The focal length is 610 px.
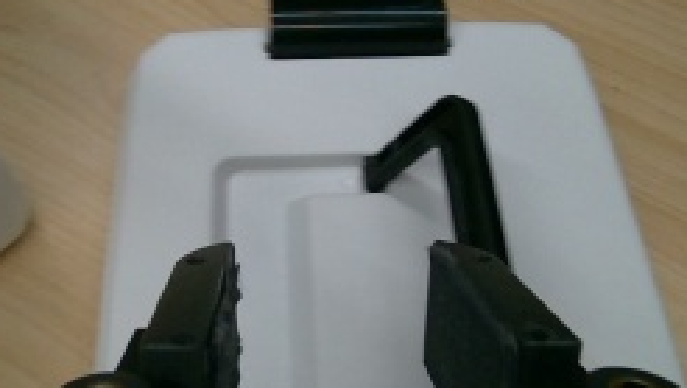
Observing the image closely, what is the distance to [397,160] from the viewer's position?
0.200m

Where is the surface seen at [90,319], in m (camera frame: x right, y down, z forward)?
(-0.089, 0.044, 0.204)

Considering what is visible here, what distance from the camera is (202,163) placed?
212 mm

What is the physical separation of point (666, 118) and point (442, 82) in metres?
0.100

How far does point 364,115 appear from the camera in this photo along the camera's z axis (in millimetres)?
224

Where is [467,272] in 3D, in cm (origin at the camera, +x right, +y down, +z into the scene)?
(1.8, 1.2, 9.1)

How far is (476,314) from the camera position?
8.2cm

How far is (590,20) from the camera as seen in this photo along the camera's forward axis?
0.947 ft

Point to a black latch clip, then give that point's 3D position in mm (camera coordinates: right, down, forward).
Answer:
(358, 9), at (5, -67, 229)

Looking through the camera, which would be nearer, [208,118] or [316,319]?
[316,319]

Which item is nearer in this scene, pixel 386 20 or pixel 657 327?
pixel 657 327

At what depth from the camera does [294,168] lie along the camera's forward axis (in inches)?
8.55

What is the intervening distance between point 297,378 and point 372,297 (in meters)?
0.035

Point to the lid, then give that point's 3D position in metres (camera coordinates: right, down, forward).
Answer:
(557, 194), at (0.073, 0.001, 0.218)

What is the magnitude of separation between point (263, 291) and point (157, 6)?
15.5 centimetres

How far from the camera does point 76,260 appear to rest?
8.43 inches

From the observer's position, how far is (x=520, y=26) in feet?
0.825

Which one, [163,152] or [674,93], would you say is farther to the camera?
[674,93]
